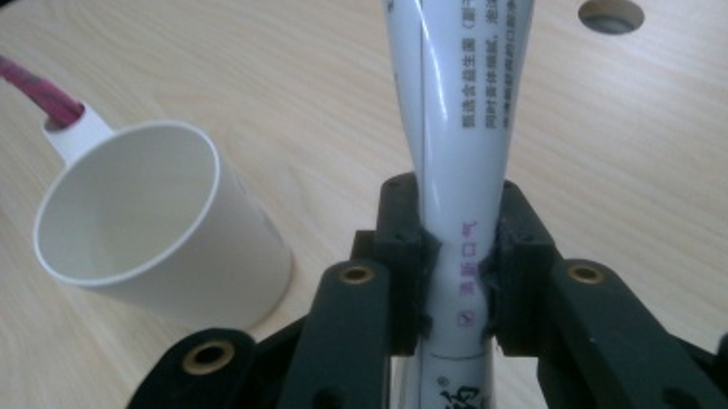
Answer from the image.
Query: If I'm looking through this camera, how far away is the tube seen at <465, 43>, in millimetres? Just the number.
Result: 71
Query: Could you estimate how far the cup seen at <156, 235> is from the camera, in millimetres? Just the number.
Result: 228
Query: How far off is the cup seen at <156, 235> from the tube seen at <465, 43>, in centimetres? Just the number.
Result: 22.1
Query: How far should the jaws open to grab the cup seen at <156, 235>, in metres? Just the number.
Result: 0.079
